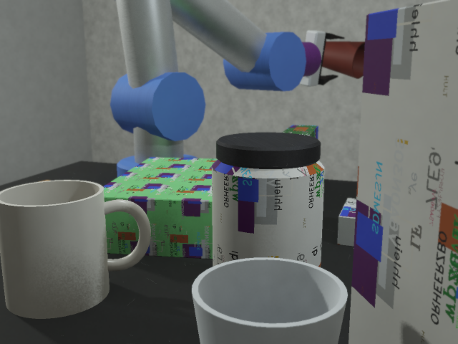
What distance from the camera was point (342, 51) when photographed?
1054 millimetres

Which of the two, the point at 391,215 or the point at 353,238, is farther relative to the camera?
the point at 353,238

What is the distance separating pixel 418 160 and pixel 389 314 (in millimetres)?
82

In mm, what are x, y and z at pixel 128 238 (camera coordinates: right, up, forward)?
(-99, -65, 492)

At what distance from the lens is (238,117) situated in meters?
3.230

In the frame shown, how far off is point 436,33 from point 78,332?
0.298 meters

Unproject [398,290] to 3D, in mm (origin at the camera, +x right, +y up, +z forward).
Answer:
(82, -57, 239)

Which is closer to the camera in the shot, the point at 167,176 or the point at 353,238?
the point at 353,238

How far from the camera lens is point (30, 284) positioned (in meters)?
0.367

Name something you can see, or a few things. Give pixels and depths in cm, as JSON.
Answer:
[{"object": "cup", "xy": [344, 57], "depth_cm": 104.9}, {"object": "jar", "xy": [268, 197], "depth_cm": 33.5}]

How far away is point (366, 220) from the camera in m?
0.268

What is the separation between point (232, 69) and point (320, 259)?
1.883 ft

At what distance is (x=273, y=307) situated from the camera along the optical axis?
0.273 m

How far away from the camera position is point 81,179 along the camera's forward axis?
0.813 m

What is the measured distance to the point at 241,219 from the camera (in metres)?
0.344

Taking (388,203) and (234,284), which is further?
(234,284)

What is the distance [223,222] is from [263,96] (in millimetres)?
2815

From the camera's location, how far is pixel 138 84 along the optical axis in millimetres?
727
